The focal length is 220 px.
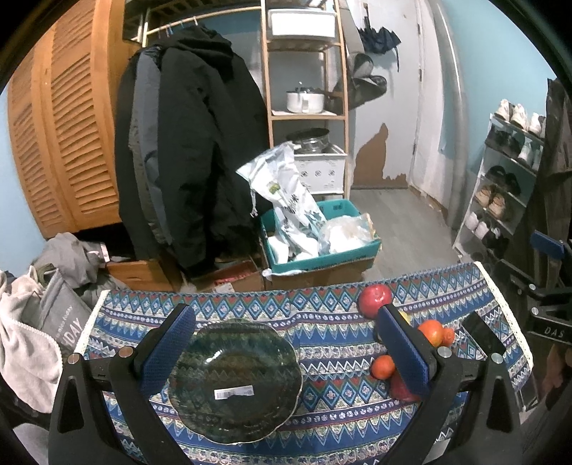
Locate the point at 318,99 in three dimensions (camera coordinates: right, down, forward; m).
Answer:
(0.129, -0.537, 0.702)

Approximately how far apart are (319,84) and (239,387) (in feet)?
3.86

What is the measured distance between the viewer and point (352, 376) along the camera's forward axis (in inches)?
12.97

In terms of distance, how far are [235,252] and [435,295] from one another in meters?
0.79

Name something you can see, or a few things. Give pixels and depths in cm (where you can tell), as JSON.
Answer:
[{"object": "dark green glass bowl", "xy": [236, 379]}, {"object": "red apple", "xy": [374, 300], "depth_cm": 40.5}, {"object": "grey bag", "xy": [57, 322]}]

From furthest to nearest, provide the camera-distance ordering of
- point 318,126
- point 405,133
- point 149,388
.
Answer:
1. point 405,133
2. point 318,126
3. point 149,388

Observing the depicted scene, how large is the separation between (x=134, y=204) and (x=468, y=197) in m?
1.81

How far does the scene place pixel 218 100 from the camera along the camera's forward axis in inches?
20.33

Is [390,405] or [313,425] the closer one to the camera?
[313,425]

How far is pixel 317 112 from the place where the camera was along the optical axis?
737 mm

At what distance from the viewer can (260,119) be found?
72.8cm

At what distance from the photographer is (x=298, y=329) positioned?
397 mm

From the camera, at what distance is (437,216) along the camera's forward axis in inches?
55.53

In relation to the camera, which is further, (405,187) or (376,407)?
(405,187)

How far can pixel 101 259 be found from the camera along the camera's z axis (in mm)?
749

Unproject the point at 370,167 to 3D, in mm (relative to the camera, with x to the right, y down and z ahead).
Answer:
(720, -620, 1664)

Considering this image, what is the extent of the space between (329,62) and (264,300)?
105.9 centimetres

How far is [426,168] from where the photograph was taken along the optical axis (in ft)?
5.01
